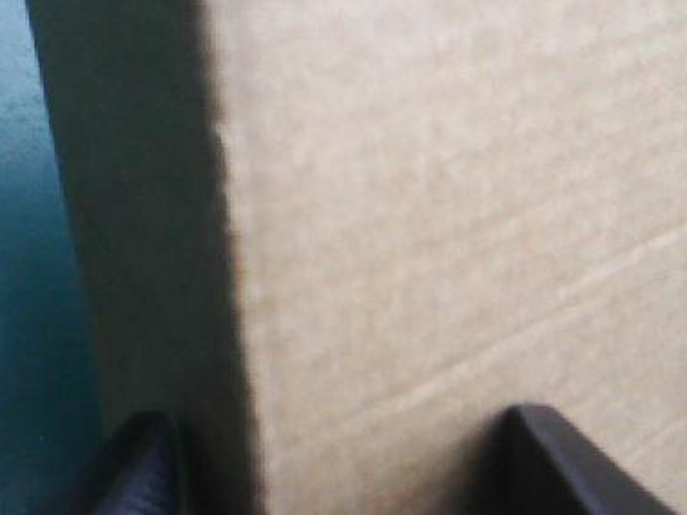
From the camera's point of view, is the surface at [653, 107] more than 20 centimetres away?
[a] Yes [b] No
[b] No
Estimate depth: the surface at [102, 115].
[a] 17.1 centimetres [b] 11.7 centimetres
[b] 11.7 centimetres
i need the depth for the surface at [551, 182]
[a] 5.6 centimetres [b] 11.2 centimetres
[b] 11.2 centimetres
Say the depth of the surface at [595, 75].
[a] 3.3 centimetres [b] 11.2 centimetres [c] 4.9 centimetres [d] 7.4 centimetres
[b] 11.2 centimetres
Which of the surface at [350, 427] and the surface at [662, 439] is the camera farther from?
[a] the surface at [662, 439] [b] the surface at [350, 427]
[a] the surface at [662, 439]
